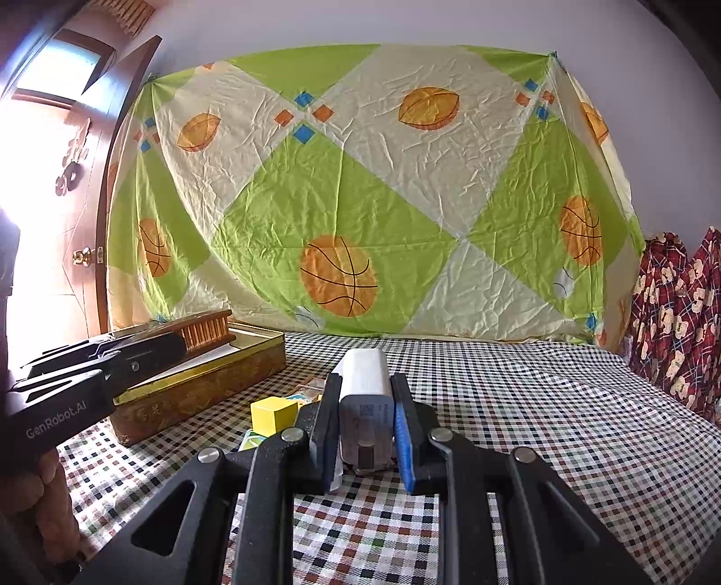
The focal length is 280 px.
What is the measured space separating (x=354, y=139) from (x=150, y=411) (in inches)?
22.21

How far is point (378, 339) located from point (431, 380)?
0.702 ft

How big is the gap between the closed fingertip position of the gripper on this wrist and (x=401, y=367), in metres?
0.305

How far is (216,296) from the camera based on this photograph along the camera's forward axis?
59.0cm

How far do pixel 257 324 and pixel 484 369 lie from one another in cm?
48.1

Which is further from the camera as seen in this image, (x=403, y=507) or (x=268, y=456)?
(x=403, y=507)

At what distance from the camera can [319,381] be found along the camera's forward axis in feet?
1.065

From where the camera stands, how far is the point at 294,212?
0.521 metres

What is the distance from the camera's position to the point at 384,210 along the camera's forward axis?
50.7 cm

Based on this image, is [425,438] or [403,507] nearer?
[425,438]

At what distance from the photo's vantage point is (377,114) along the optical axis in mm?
475

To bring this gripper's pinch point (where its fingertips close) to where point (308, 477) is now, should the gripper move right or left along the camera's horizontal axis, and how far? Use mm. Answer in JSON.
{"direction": "left", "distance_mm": 17}

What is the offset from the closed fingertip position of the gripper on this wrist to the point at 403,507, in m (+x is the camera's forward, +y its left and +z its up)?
(0.023, -0.026, -0.098)

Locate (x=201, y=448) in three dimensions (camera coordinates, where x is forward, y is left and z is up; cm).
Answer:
(18.8, 14.1, -12.1)

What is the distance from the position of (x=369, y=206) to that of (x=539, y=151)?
1.353 feet

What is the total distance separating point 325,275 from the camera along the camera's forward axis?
21.11 inches

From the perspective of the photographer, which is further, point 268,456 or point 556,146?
point 556,146

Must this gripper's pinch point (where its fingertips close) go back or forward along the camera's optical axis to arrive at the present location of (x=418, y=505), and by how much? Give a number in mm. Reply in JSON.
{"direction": "forward", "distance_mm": 24}

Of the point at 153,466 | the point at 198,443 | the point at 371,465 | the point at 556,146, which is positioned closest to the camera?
the point at 371,465

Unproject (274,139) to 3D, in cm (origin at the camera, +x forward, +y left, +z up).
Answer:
(49.9, 19.6, 37.3)

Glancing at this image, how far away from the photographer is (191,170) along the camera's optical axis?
0.520m

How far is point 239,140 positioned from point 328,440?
66.4 cm

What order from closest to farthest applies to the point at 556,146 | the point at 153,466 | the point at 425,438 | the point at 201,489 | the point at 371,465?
the point at 201,489 < the point at 425,438 < the point at 371,465 < the point at 153,466 < the point at 556,146

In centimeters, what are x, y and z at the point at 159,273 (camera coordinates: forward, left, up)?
(57.2, 53.1, 9.5)

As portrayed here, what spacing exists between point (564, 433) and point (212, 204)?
74.0cm

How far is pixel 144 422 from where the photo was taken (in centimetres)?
18.3

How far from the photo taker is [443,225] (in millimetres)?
501
